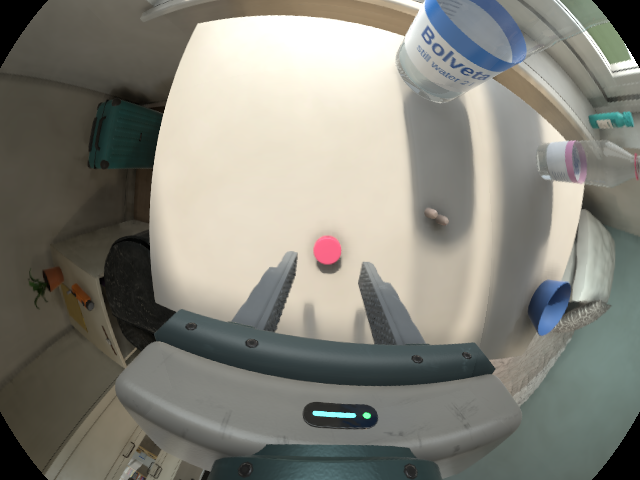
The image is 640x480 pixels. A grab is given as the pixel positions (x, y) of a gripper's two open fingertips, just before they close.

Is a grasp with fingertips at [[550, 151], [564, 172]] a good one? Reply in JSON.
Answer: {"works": false, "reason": "slips"}

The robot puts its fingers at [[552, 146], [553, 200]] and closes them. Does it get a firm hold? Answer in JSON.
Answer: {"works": false, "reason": "slips"}

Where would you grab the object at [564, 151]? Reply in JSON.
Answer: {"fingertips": [[557, 137], [561, 185]]}

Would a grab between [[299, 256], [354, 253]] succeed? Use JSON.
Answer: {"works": true}

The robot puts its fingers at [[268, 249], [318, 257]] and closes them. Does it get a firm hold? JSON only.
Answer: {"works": false, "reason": "finger_hits_object"}

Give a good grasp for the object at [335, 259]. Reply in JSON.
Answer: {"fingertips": [[305, 247], [348, 248]]}

